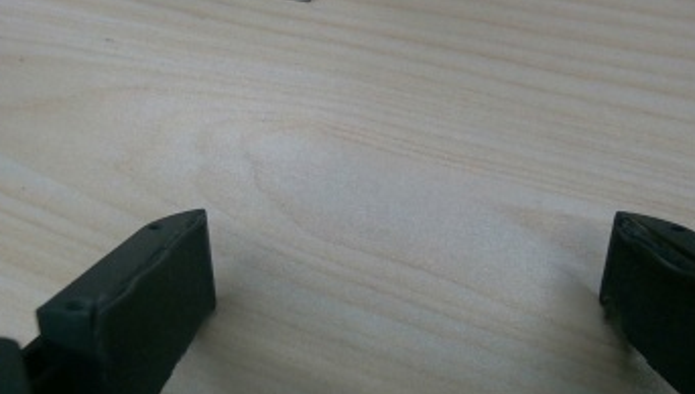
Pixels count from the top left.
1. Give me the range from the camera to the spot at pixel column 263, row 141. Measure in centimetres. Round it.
Looks like 12 centimetres.
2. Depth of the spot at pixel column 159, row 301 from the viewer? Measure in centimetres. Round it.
Roughly 6 centimetres.
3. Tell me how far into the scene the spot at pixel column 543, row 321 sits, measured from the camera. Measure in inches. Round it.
4 inches.
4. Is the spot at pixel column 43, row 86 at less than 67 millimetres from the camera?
No
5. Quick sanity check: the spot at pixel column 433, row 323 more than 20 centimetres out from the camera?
No
